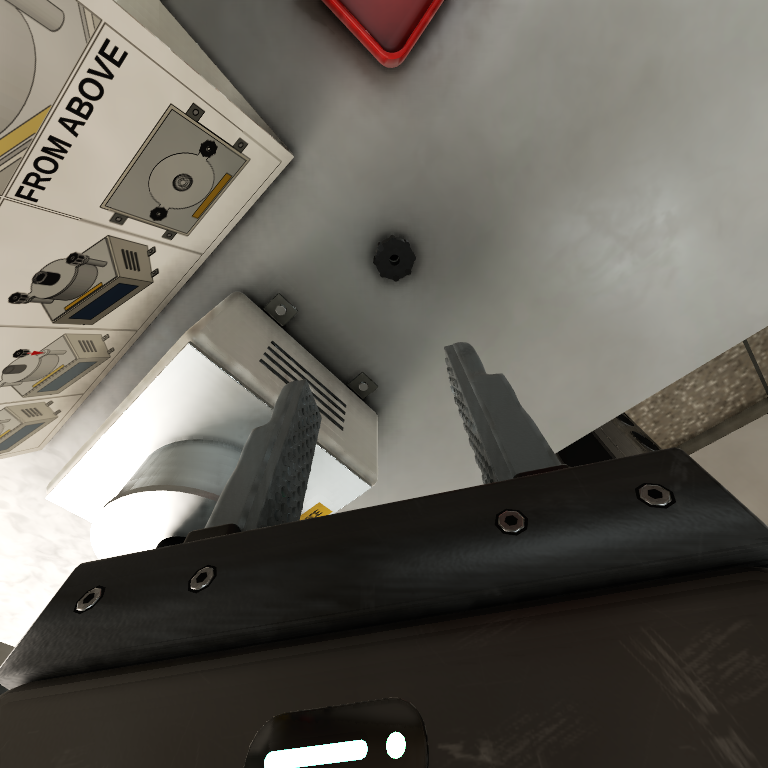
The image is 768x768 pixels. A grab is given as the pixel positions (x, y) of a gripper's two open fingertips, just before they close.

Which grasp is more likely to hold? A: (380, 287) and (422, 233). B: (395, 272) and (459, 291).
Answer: A

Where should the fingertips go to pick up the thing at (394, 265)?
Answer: [[362, 263], [426, 248]]

